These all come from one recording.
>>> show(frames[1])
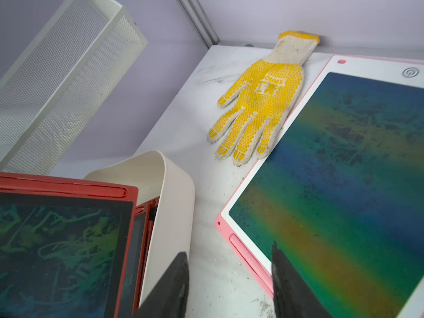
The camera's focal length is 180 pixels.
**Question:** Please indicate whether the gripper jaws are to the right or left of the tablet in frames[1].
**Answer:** left

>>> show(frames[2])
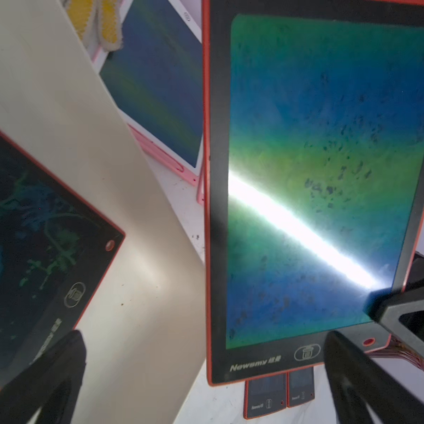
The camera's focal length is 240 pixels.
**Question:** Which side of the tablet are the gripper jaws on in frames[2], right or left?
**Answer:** left

